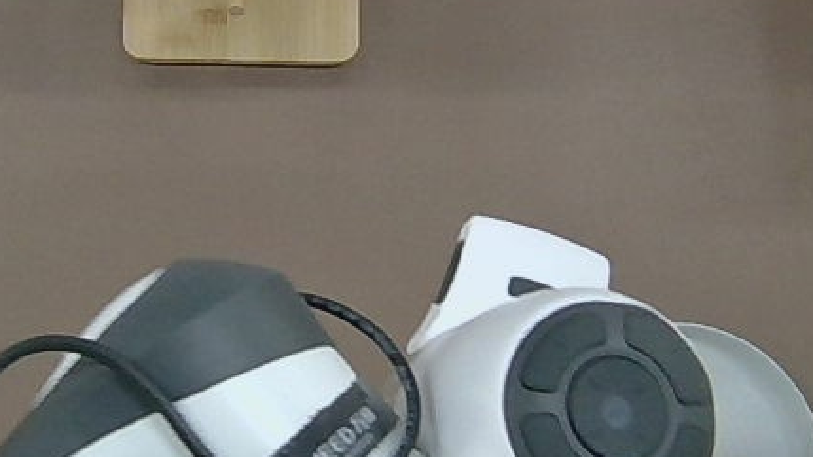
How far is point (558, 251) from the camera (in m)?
0.556
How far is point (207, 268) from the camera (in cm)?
43.7
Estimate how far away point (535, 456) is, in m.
0.380
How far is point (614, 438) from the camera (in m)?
0.385
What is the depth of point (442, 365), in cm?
44.6
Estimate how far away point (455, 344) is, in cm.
44.8
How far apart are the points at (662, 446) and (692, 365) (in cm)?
3.2
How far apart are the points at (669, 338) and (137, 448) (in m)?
0.168
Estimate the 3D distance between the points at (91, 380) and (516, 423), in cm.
13.1
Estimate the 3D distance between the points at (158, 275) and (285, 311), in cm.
4.4
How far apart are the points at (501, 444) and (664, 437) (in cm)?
4.9
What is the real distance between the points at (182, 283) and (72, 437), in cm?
6.0
